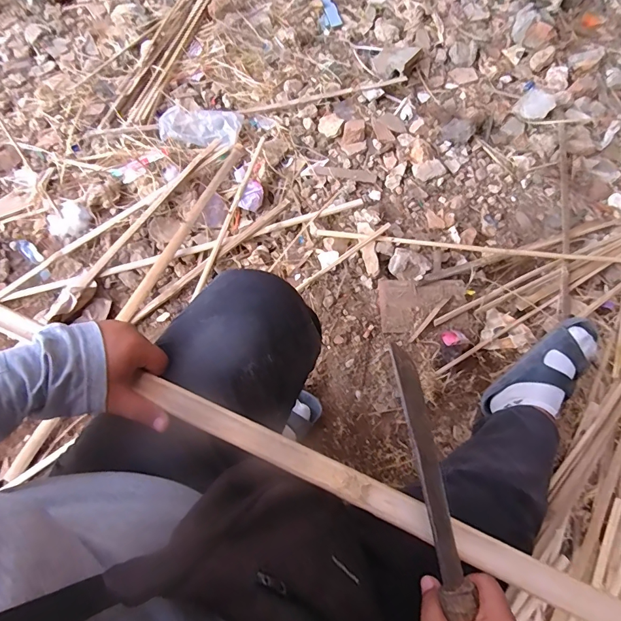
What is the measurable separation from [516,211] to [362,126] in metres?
0.465

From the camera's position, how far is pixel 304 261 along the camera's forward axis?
92.2 cm

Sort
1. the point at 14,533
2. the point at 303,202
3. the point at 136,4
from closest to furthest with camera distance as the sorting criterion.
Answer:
the point at 14,533 → the point at 303,202 → the point at 136,4

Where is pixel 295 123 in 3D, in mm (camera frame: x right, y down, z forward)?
(-42, -525, 1094)

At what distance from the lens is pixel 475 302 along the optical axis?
2.939ft

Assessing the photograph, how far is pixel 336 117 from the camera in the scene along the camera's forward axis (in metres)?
1.084

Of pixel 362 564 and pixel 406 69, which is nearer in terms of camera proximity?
pixel 362 564

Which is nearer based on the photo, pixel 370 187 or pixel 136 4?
pixel 370 187

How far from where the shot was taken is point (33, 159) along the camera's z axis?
101.9cm

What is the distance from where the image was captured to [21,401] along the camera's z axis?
14.11 inches

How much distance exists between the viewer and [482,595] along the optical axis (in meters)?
0.336

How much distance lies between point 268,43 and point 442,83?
0.563 meters

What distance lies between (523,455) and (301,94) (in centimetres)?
104.4

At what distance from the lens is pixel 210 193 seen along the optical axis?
0.920 m

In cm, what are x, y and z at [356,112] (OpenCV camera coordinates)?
(13.2, -57.0, 113.0)

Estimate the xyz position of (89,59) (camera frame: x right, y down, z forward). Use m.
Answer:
(-0.687, -0.781, 1.194)

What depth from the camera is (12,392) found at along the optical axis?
1.153 feet

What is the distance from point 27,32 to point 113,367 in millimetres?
1477

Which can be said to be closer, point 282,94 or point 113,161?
point 113,161

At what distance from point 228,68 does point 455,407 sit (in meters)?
1.113

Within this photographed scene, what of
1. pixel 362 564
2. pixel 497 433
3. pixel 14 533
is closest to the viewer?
pixel 14 533

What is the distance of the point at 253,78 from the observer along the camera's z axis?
1.152m

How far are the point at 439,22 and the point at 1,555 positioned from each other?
1679 mm
